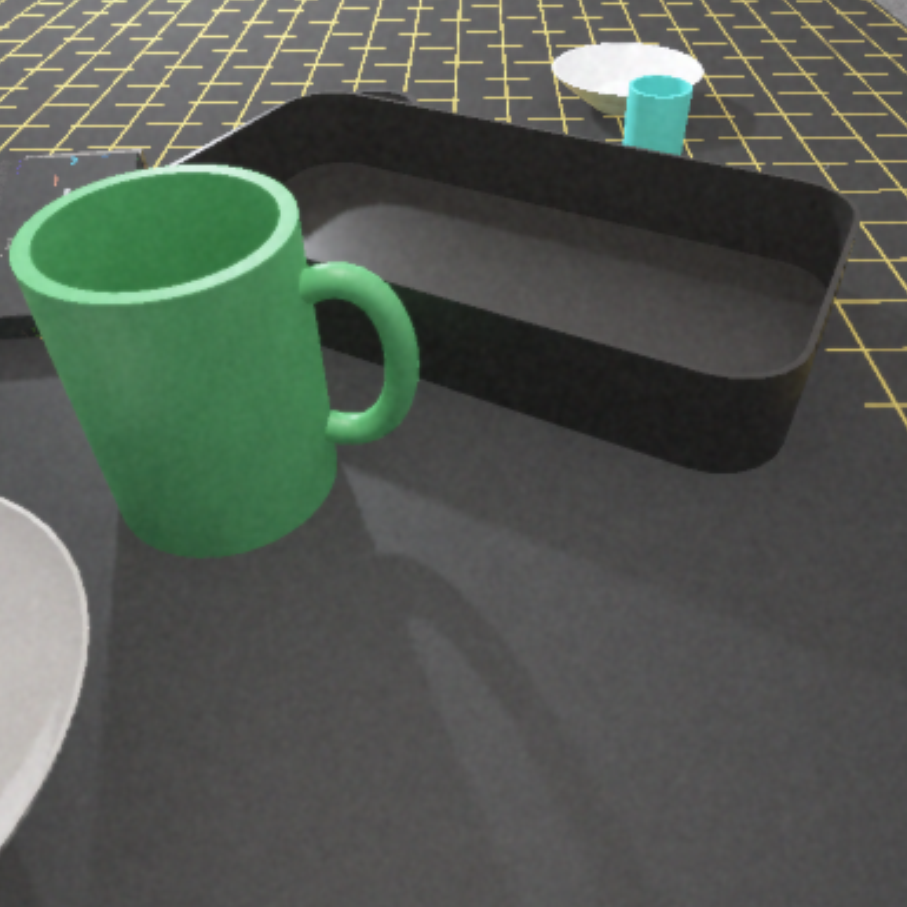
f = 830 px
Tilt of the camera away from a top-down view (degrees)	45
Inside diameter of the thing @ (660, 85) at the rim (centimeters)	2.9
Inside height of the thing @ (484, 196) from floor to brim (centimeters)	3.9
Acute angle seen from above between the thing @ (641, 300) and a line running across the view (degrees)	29
